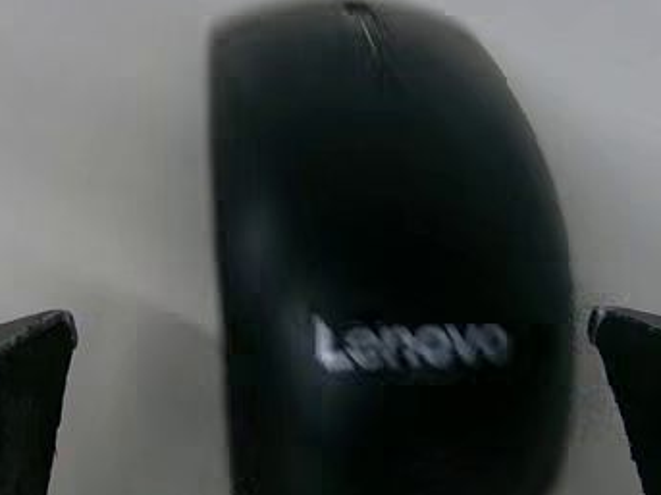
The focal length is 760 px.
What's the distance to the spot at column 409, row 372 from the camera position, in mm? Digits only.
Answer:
95
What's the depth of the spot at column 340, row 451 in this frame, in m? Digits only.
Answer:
0.093
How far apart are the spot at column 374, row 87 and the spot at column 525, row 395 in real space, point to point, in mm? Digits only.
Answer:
53
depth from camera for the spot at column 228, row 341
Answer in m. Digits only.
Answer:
0.103
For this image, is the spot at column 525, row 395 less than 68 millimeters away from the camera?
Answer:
No
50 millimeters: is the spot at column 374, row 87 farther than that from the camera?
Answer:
Yes
